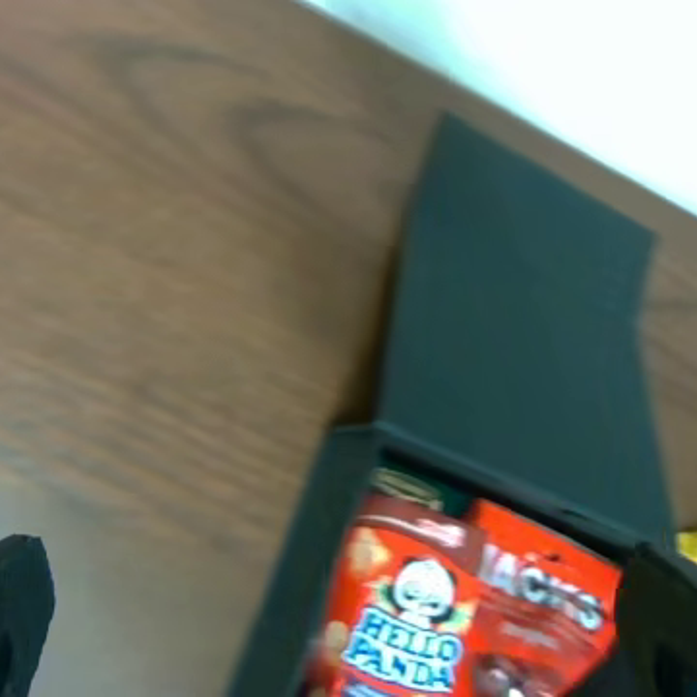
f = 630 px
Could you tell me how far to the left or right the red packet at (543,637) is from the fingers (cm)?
Roughly 11.5 cm right.
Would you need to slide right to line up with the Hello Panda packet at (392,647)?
Yep
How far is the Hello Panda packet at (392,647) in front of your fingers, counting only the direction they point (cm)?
That'd be 12.8 cm.
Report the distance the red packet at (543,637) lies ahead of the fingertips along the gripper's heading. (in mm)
That'd be 163 mm.
